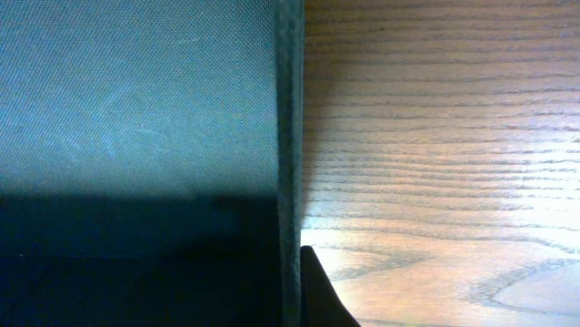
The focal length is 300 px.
| viewer distance to the point at (195, 212) | 5.7 inches. |
| nearer the camera, the point at (486, 277) or the point at (265, 29) | The point at (265, 29). |
| the point at (522, 14) camera distance | 4.0 inches. |
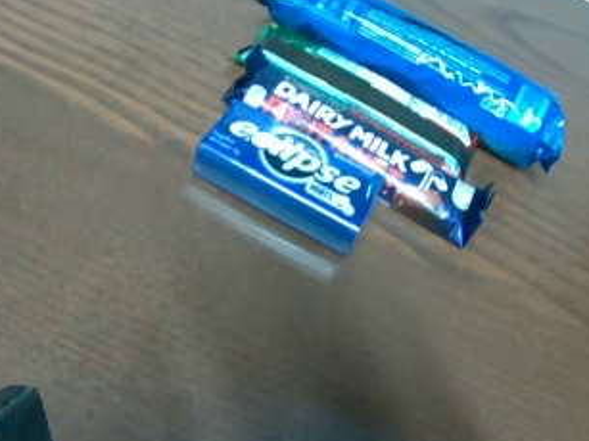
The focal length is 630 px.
| viewer distance to the point at (382, 116) | 12.5 inches. |
| nearer the camera, the point at (463, 52) or the point at (240, 227) | The point at (240, 227). |
| the point at (10, 359) camera distance | 8.4 inches. |
